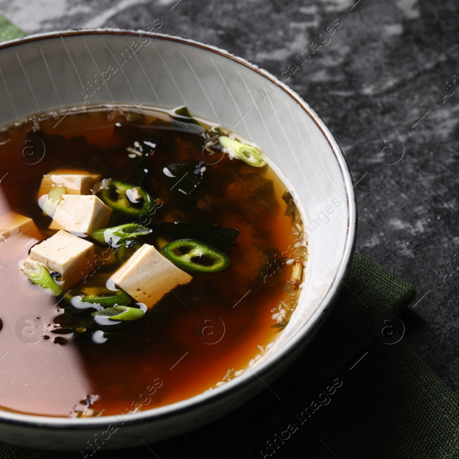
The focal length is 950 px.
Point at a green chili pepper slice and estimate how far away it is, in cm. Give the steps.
Location: (195, 256)
Edge pixels: (161, 249), (229, 263)
Span in pixels = √((229 - 161)² + (263 - 249)²) = 69 px
Real span ≈ 2.3 cm
Distance = focal length × real span / span in pixels = 950 × 2.3 / 69 = 31.7 cm
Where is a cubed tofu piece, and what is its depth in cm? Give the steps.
Location: (148, 276)
Edge pixels: (110, 276), (191, 276)
Span in pixels = 191 - 110 = 81 px
Real span ≈ 2.7 cm
Distance = focal length × real span / span in pixels = 950 × 2.7 / 81 = 31.7 cm
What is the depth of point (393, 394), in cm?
31.5
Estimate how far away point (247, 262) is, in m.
0.32
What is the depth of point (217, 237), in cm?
32.5
